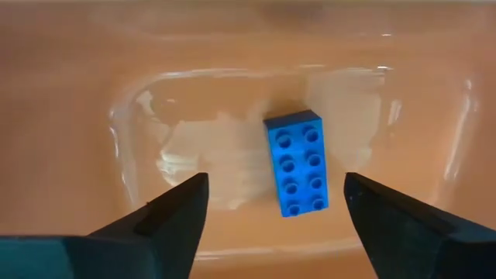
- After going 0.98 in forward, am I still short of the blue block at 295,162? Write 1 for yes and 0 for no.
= 1
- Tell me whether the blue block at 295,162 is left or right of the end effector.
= right
